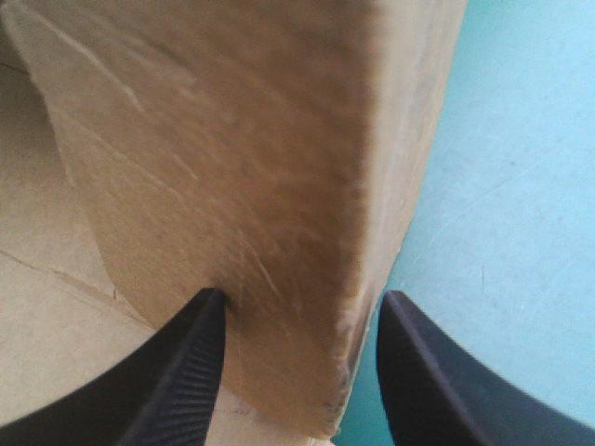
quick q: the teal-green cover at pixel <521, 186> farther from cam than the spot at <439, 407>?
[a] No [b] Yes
b
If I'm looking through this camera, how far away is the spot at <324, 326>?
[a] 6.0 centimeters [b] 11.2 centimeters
b
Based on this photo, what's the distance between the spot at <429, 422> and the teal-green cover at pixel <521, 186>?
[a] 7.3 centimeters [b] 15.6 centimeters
b
